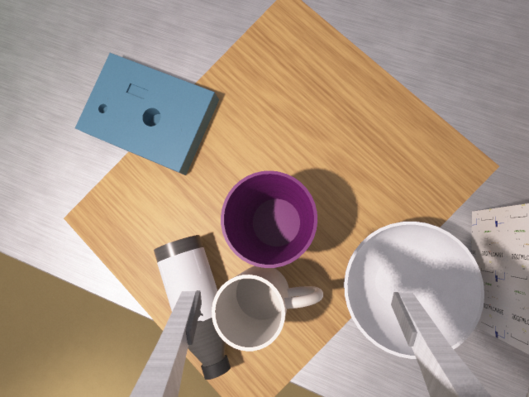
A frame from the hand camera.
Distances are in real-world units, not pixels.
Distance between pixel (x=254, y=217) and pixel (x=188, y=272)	10.0 centimetres
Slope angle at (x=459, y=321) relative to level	72 deg
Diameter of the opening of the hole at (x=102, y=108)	1.2 centimetres
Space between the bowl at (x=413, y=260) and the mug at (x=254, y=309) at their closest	2.2 centimetres
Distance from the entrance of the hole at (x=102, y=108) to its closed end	0.9 centimetres
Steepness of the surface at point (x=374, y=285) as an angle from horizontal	7 deg
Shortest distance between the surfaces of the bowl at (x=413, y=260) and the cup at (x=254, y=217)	4.9 centimetres
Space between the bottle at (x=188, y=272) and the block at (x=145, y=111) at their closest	7.8 centimetres
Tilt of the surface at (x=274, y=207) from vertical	90 deg
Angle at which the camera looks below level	81 deg
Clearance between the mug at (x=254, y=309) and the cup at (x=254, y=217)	0.8 centimetres
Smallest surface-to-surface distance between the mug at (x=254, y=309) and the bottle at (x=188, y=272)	1.0 centimetres
